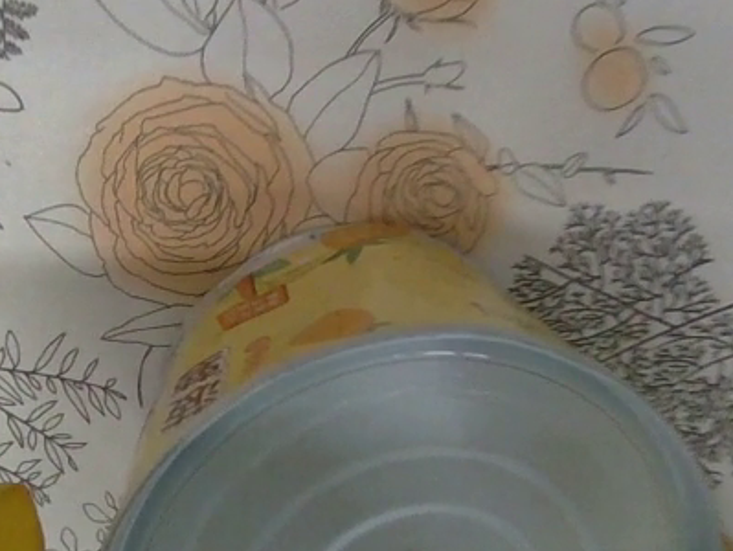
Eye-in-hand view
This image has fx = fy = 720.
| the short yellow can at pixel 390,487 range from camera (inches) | 3.1 |
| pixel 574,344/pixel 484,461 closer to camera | pixel 484,461 |
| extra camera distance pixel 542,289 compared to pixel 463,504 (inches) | 2.4 |
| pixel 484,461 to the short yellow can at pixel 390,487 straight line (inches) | 0.4 |
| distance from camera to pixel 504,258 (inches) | 5.5 |
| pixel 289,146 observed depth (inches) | 5.0 |
